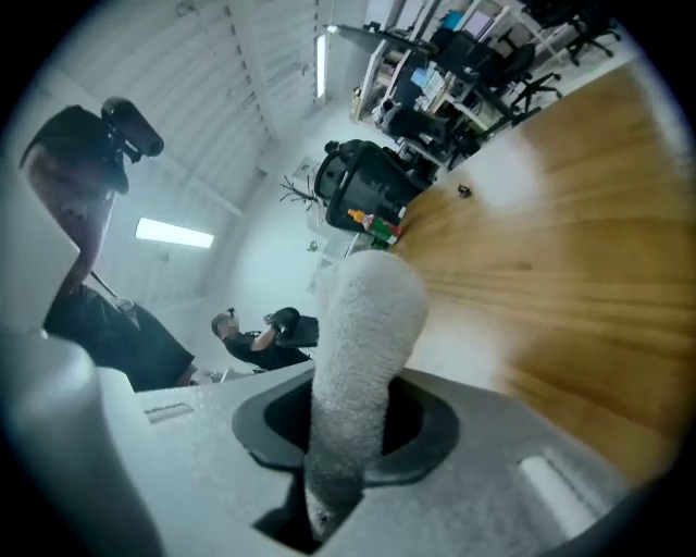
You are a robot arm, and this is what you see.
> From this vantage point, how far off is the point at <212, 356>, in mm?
approximately 2724 mm
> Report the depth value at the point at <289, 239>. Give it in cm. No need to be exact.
approximately 271 cm
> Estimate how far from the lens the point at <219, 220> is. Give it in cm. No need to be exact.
approximately 231 cm
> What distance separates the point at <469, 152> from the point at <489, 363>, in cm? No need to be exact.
approximately 248 cm
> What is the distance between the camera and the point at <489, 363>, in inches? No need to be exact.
approximately 5 in
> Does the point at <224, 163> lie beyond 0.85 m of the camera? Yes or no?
yes
